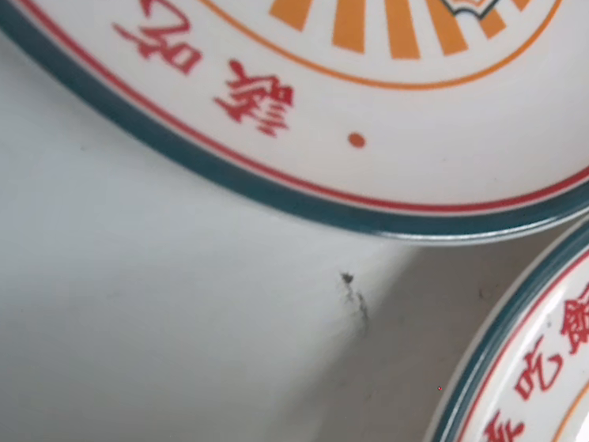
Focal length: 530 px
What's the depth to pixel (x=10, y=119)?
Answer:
approx. 10.5 cm
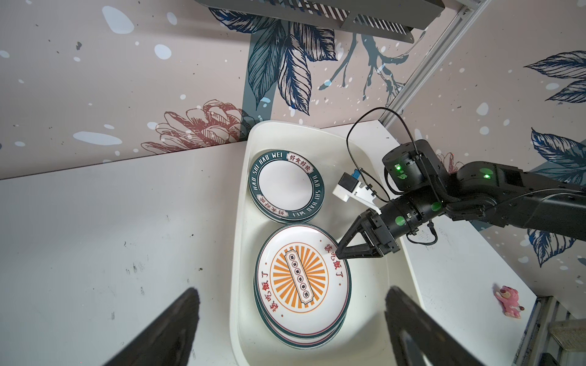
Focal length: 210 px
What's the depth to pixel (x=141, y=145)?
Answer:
approx. 43.4 cm
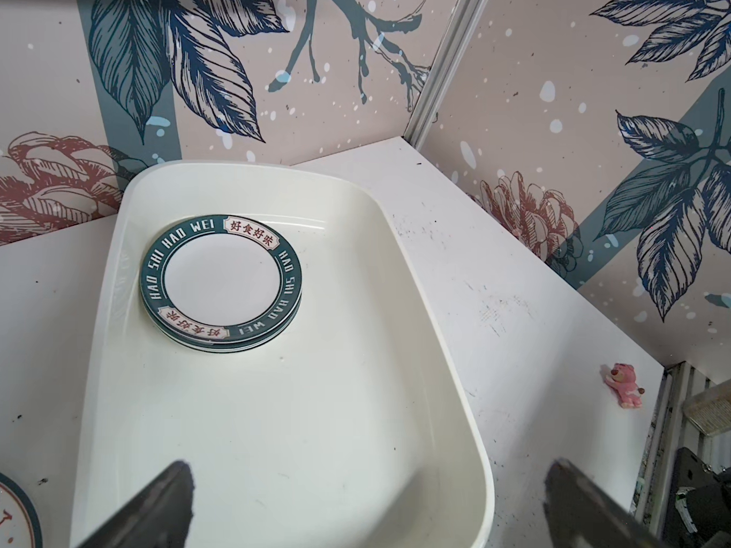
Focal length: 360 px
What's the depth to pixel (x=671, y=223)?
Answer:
approx. 62.5 cm
